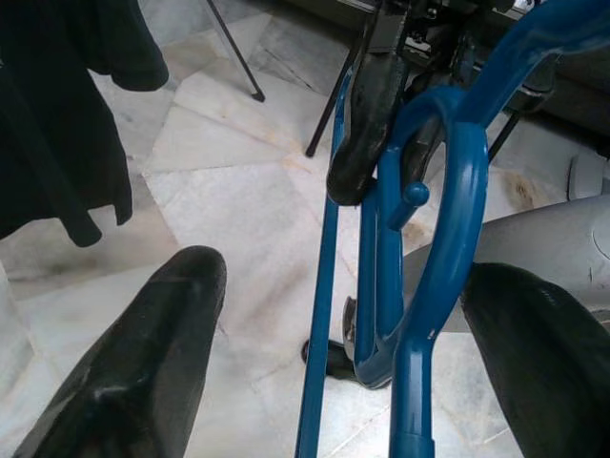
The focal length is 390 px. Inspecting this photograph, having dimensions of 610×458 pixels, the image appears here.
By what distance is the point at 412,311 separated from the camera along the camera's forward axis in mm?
87

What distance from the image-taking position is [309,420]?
133 millimetres

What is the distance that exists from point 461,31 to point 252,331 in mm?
741

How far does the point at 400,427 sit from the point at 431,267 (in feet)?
0.110

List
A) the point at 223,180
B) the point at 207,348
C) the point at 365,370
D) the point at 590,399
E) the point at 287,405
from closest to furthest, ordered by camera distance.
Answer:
1. the point at 590,399
2. the point at 207,348
3. the point at 365,370
4. the point at 287,405
5. the point at 223,180

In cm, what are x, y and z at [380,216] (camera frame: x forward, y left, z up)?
(13.2, -2.5, 0.4)

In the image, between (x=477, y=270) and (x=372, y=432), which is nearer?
(x=477, y=270)

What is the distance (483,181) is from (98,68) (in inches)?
17.79

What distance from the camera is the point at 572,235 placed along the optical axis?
254 millimetres

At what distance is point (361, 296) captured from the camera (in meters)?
0.142

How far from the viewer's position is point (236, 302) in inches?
32.74

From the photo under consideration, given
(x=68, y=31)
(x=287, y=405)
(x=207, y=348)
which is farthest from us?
(x=287, y=405)

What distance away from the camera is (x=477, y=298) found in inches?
3.33

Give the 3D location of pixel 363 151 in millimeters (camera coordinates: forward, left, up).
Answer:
(139, -20, 28)

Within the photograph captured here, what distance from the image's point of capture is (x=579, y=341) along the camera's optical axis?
0.066 meters

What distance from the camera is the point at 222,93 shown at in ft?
3.544

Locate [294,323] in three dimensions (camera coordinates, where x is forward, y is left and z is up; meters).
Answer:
(0.834, 0.027, -0.201)

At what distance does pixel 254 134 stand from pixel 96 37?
0.656 meters

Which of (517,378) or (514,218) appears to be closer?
(517,378)

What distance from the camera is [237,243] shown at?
89.1 cm

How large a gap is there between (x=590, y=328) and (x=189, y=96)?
112.0 cm

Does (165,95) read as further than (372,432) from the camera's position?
Yes
